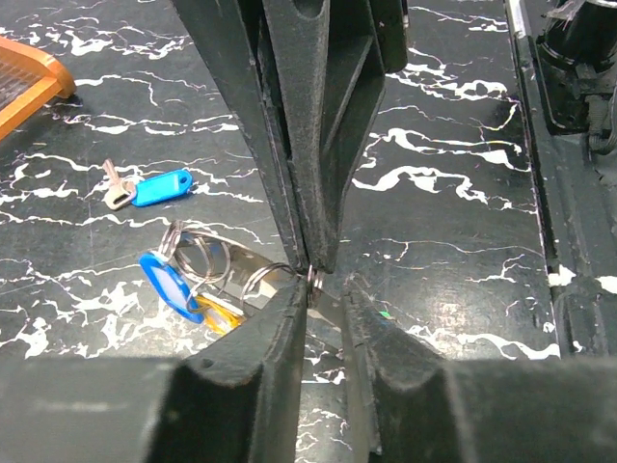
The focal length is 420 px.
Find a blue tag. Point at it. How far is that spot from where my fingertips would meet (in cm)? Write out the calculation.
Where the fingertips would meet: at (322, 285), depth ≈ 14.9 cm
Blue tag: at (164, 187), depth ≈ 30.8 cm
Forward = object depth − fingertip depth = 30.8 − 14.9 = 15.9 cm
Right of the fingertips ≈ -11.9 cm
Down from the fingertips ≈ -5.3 cm
Straight-line distance = √(forward² + right² + down²) = √(15.9² + (-11.9)² + (-5.3)²) = 20.6 cm
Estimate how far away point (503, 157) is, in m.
0.319
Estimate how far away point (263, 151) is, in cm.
12.1
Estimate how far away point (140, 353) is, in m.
0.249
